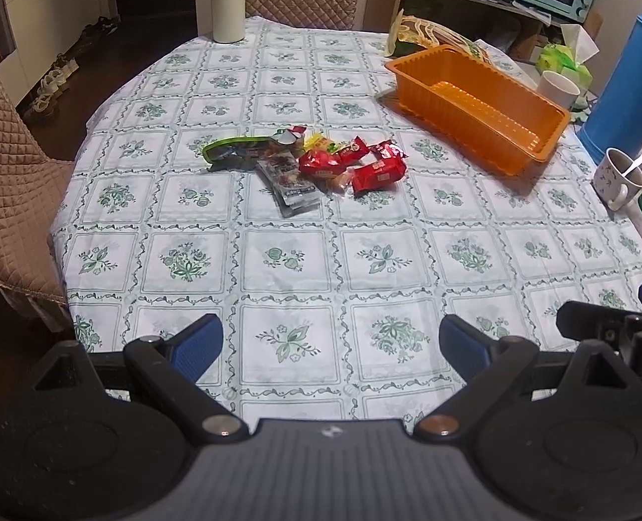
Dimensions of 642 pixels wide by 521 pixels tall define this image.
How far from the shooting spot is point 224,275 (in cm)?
35.2

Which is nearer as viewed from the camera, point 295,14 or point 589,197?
point 589,197

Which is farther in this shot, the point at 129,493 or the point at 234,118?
the point at 234,118

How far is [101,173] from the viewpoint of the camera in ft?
1.359

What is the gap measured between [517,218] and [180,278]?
403 mm

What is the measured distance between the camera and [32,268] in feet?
2.211

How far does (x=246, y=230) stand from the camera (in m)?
0.383

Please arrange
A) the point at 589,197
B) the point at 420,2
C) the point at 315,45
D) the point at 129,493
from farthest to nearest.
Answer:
the point at 420,2
the point at 315,45
the point at 589,197
the point at 129,493

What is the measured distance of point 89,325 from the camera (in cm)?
30.6

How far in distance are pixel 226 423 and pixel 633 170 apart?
2.237 feet

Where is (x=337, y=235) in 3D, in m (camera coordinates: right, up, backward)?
(0.017, 0.026, -0.391)

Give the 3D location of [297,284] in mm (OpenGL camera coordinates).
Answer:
(-23, -23, -353)

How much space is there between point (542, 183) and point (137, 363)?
22.10 inches

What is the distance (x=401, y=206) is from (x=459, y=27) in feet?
4.787

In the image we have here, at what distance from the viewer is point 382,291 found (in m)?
0.357

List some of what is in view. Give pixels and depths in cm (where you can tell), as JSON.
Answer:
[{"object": "empty orange tray", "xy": [481, 108]}, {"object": "worktop", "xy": [291, 237], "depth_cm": 38.2}]

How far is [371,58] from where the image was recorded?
2.083 ft

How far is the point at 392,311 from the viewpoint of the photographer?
0.346m
